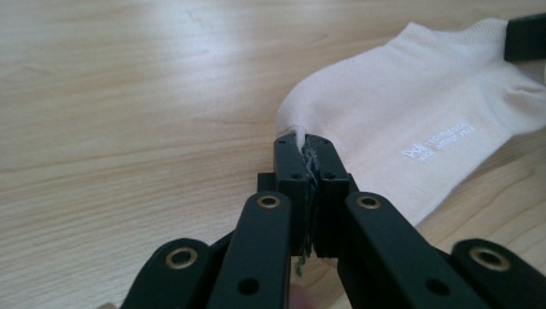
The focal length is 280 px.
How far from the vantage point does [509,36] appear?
0.545ft

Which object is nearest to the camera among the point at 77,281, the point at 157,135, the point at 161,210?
the point at 77,281

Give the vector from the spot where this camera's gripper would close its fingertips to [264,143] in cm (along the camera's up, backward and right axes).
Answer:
(0.8, -4.3, -1.5)

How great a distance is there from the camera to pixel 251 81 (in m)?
0.181

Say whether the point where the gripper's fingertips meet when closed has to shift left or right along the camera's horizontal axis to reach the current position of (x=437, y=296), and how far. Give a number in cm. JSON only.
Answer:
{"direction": "right", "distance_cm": 1.7}

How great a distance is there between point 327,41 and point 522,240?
0.179 metres

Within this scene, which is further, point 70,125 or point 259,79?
point 259,79

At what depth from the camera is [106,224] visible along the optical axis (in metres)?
0.116

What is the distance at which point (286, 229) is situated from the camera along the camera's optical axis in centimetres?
6.4

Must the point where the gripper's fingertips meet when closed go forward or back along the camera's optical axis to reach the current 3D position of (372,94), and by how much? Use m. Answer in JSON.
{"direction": "forward", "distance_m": 0.024}

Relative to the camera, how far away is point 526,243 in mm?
147

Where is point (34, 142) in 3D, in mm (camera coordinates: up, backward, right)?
(6, -131, -113)

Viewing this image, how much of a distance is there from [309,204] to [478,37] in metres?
0.176

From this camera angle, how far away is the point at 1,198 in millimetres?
115

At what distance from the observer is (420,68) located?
167mm

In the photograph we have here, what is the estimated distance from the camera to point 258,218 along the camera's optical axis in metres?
0.068

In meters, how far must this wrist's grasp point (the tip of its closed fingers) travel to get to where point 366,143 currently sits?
0.038

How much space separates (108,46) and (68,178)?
0.095 metres

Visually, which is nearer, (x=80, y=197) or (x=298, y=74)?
(x=80, y=197)

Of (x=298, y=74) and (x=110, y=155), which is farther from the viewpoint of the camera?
(x=298, y=74)

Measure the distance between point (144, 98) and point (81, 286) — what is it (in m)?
0.098

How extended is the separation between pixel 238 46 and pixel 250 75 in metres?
0.030

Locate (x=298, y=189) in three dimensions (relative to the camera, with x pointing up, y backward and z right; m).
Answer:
(-0.010, -0.081, 0.007)

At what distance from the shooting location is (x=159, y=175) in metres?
0.133

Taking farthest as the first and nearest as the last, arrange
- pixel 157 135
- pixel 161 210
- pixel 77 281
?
pixel 157 135, pixel 161 210, pixel 77 281

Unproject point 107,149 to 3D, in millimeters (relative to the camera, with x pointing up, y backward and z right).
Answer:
(2, -136, -81)

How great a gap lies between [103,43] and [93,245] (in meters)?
0.132
